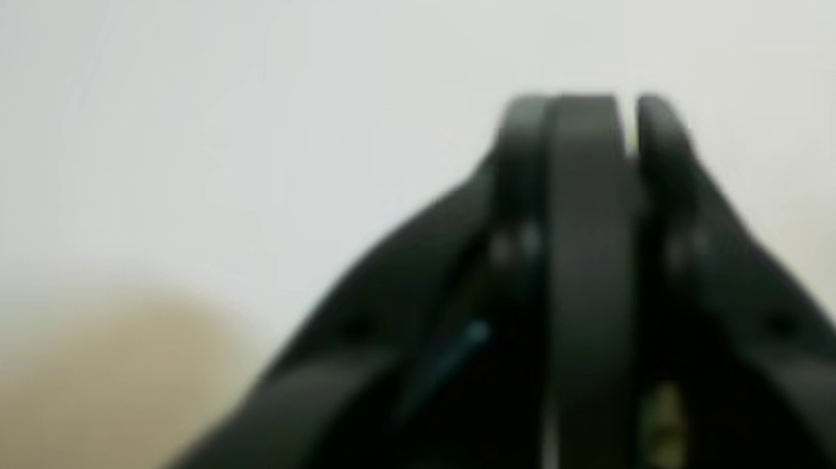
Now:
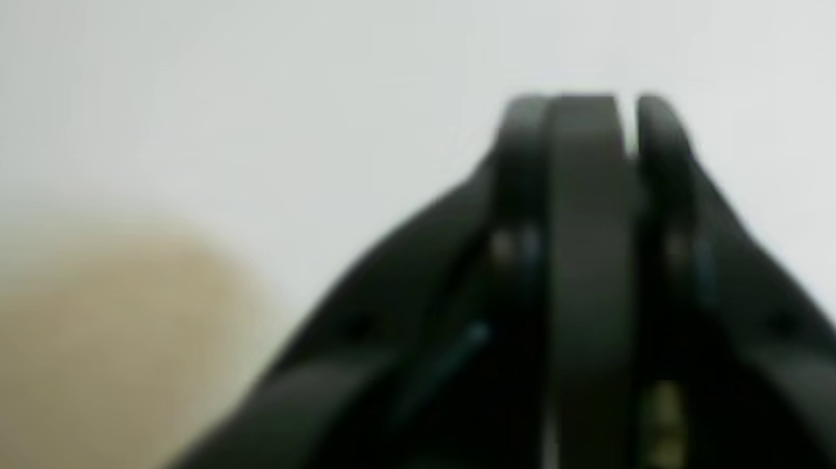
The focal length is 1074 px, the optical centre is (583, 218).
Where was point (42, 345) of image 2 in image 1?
out of view
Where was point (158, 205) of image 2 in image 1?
out of view
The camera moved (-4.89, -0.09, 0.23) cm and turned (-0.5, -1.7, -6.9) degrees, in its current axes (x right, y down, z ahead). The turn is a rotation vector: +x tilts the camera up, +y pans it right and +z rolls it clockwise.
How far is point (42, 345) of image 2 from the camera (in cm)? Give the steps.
Match in image 1: out of view, so can't triangulate
Depth by eye ≈ 16.9 cm
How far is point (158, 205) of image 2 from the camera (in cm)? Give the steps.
Match in image 1: out of view, so can't triangulate
Depth by eye ≈ 17.2 cm
